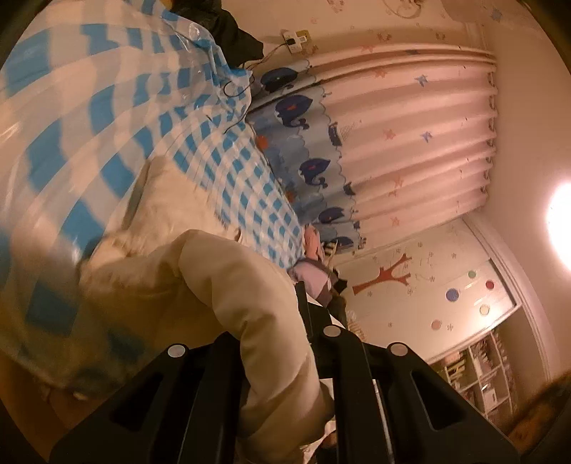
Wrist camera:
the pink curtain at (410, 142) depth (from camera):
131cm.
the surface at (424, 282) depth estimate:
180cm.
